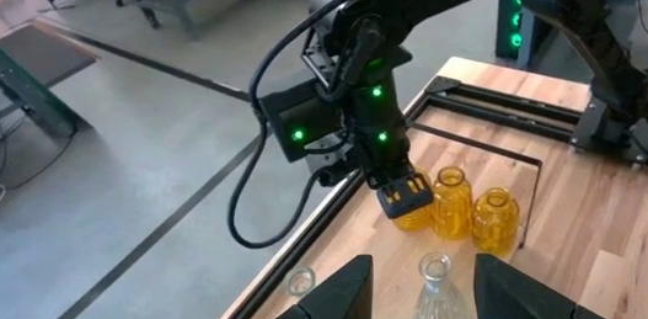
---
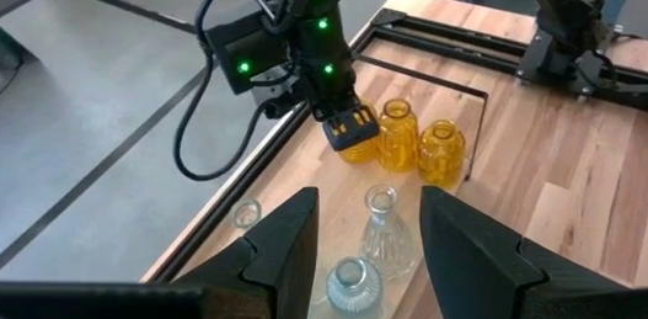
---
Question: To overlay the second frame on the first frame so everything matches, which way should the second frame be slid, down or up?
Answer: down

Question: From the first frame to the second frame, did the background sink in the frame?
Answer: no

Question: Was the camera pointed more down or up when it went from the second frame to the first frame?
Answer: up

